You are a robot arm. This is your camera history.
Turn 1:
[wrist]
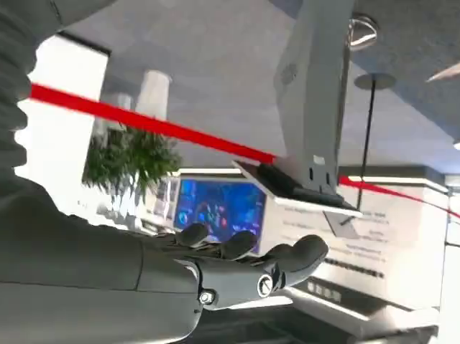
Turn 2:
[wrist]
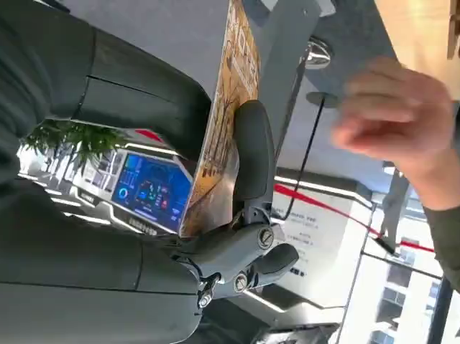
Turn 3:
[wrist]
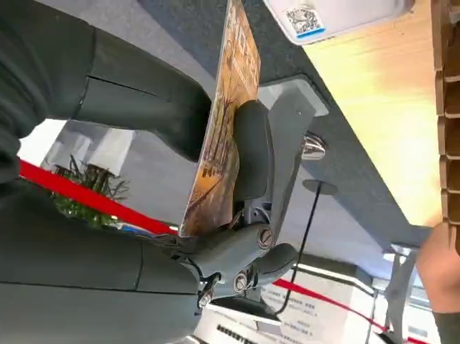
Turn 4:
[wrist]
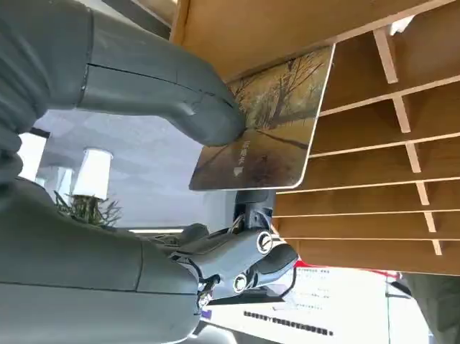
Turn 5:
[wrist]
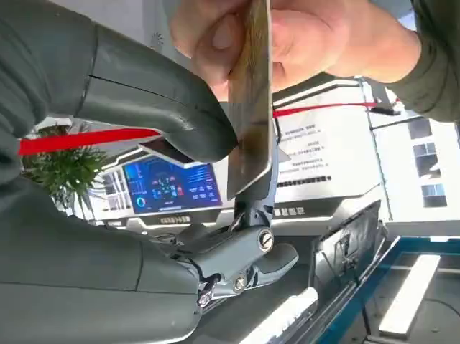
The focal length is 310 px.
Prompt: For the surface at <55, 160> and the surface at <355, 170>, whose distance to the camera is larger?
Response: The surface at <355, 170>.

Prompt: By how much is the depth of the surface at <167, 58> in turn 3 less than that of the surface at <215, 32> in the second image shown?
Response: 0.4 metres.

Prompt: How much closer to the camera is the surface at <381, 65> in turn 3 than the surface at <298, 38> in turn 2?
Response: 1.1 metres.

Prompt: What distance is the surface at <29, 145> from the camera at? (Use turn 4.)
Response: About 2.5 metres.

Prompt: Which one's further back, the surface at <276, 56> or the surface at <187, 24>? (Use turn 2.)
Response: The surface at <187, 24>.

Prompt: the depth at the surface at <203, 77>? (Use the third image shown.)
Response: About 1.7 metres.

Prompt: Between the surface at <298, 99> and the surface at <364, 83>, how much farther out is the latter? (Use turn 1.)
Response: About 1.1 metres.

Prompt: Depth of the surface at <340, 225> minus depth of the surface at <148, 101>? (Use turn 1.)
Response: About -0.7 metres.

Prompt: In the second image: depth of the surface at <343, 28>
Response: About 1.6 metres.

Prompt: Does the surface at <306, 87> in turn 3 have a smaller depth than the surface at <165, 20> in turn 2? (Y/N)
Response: Y.

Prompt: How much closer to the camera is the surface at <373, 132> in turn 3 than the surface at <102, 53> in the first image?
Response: 2.2 metres.

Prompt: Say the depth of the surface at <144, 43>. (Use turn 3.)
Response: About 1.6 metres.

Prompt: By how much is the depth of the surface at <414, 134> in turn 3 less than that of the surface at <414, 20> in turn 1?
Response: 1.3 metres.

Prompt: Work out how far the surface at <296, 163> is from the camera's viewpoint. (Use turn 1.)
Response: About 1.2 metres.

